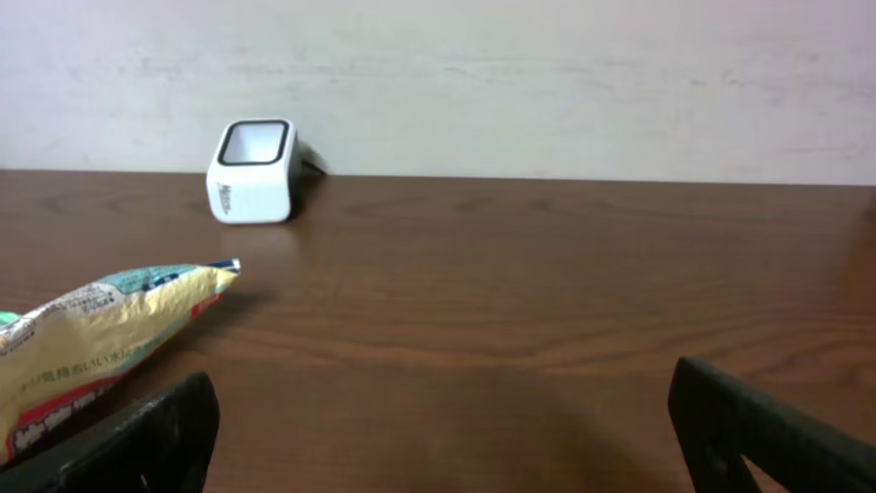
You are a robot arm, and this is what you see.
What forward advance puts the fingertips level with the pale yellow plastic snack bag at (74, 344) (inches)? 5.1 inches
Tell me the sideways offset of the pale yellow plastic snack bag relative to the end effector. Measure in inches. left: 8.0 inches
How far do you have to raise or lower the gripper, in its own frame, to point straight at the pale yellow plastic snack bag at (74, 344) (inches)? down: 3.3 inches
